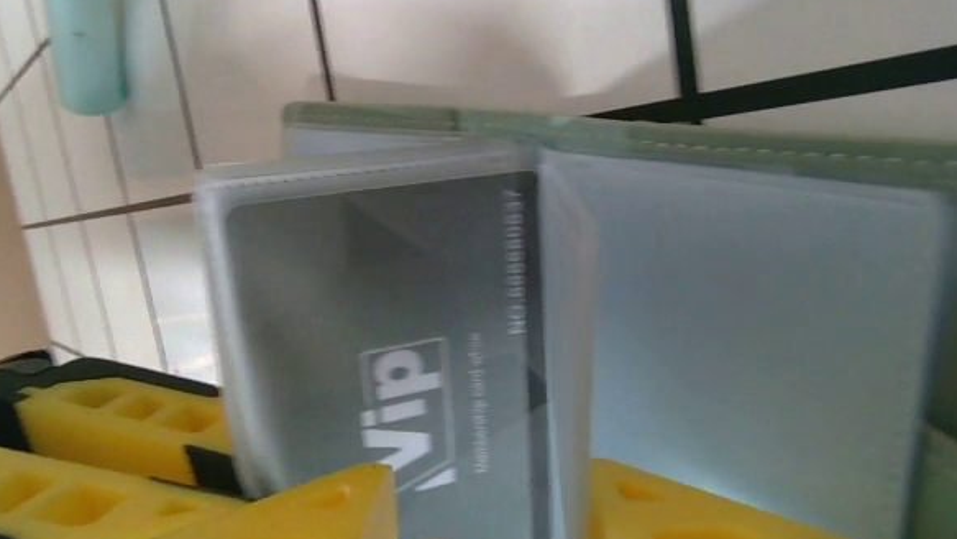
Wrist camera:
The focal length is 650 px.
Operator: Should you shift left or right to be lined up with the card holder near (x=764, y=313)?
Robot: right
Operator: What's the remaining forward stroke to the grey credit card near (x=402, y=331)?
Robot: 1.3 centimetres
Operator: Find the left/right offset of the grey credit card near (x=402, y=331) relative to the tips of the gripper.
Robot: 1.2 centimetres to the left
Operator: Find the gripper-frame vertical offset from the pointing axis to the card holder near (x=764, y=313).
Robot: 2.5 centimetres up
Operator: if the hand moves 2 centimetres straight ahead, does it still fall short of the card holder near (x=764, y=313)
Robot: no
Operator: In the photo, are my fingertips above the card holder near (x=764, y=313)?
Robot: no
